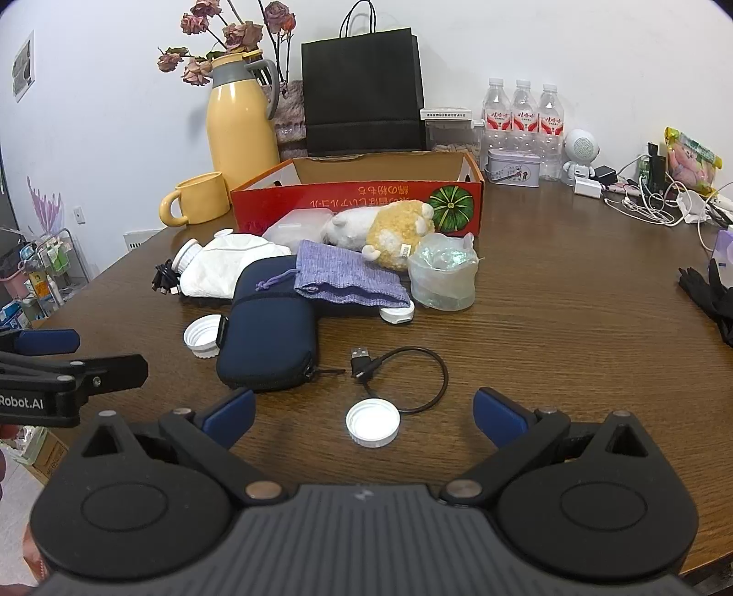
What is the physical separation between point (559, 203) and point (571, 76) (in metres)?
0.359

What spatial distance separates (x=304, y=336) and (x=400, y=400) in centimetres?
7.7

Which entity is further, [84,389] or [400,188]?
[400,188]

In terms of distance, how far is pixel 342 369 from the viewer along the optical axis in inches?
9.00

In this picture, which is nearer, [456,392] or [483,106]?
[456,392]

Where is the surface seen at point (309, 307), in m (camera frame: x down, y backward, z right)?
(0.001, -0.255, -0.043)

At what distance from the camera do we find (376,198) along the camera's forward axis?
390 mm

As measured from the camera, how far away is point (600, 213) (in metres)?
0.473

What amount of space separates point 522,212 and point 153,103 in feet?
3.692

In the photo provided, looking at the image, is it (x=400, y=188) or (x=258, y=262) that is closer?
(x=258, y=262)

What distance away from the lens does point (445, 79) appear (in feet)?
2.072

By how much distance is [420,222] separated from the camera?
0.295 meters

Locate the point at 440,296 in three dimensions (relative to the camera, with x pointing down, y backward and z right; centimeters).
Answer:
(-0.8, -26.3, 5.8)

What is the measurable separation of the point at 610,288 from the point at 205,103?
41.27 inches

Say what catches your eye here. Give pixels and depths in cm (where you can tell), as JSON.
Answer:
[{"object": "open red cardboard box", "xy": [358, 201], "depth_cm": 39.7}, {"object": "white-and-yellow plush toy", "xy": [390, 226], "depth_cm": 29.5}, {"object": "crumpled clear cup", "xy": [442, 277]}, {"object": "navy zip pouch", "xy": [270, 330], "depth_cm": 23.1}, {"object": "purple drawstring bag", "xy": [344, 274], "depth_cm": 27.0}, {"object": "black cable", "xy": [361, 364]}]

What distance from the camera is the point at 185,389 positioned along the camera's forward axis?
0.225m

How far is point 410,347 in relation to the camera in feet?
0.785

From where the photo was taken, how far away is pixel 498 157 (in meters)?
0.587
